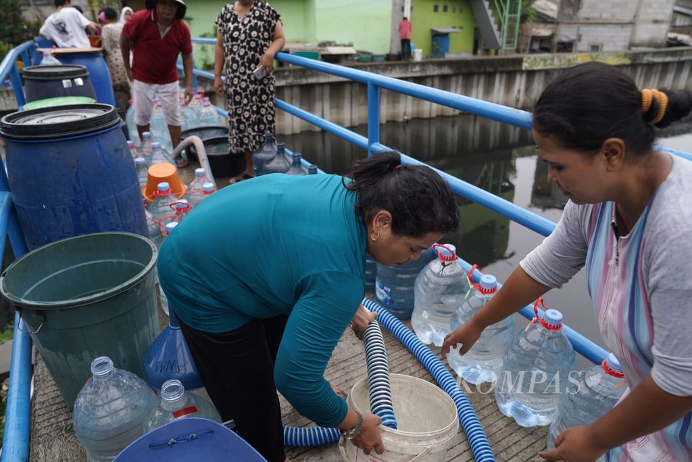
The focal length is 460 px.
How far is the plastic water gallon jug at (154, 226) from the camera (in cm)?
335.0
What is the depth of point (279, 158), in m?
4.02
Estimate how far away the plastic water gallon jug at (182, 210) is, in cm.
282.0
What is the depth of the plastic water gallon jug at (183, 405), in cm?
178.3
